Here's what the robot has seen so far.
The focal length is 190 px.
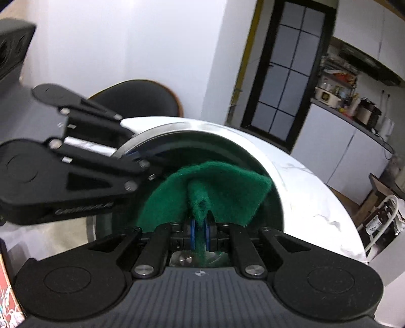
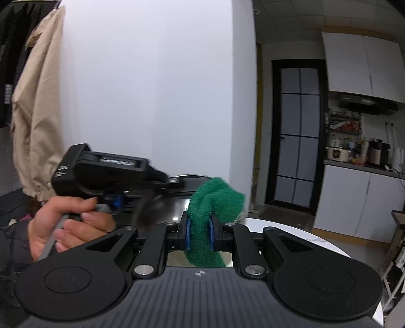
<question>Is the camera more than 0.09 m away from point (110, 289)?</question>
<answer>no</answer>
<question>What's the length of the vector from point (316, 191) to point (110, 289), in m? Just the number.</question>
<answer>2.49</answer>
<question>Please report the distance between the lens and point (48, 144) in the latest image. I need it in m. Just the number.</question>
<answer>0.48</answer>
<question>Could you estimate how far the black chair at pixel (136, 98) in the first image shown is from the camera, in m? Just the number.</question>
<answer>0.62</answer>
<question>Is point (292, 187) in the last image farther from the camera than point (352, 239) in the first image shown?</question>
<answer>yes</answer>
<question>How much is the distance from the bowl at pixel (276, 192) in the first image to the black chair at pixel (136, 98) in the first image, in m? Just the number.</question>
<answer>0.64</answer>
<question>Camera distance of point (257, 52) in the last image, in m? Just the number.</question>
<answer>2.11</answer>
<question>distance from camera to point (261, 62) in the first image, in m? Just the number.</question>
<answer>1.90</answer>
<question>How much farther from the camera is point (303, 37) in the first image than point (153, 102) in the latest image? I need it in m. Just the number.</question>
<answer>0.65</answer>
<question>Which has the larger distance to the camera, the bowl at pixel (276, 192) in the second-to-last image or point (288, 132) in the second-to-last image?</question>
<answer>point (288, 132) in the second-to-last image</answer>
